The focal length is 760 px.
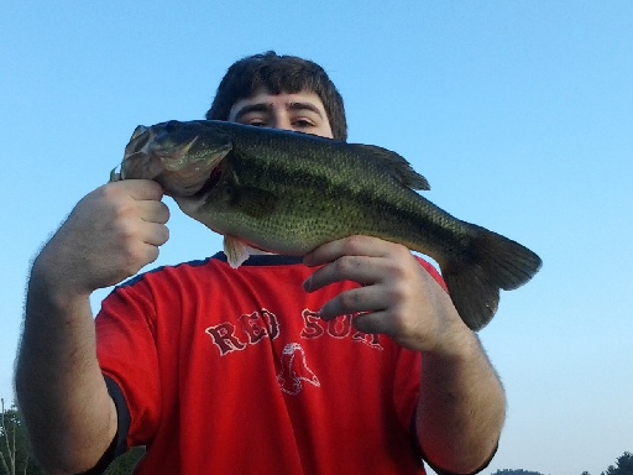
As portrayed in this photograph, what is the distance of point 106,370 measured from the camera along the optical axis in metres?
2.89

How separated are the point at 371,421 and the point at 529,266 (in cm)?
93

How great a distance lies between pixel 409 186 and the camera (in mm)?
3058

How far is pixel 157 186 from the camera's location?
8.52ft

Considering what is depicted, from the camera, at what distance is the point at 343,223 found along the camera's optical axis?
2.83 m

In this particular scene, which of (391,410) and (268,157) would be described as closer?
(268,157)

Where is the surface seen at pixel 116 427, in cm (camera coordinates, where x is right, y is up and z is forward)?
(-75, -72, 284)

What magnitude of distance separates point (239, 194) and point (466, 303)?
94 centimetres

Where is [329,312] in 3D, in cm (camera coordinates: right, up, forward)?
(4, -25, 257)

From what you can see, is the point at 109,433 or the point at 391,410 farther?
the point at 391,410

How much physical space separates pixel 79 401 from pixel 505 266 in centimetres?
165

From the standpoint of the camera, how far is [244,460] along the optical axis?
3.01 metres

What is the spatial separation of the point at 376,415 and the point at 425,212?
0.91 metres

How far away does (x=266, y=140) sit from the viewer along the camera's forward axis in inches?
111

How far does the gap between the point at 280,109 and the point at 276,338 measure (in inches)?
51.5

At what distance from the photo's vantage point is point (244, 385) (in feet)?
10.4

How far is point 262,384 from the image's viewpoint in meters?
3.18

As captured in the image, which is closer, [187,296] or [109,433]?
[109,433]

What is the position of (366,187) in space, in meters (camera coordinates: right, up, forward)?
(0.19, 0.19, 2.90)

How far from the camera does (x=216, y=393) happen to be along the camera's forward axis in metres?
3.12

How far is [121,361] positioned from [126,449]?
0.34 m
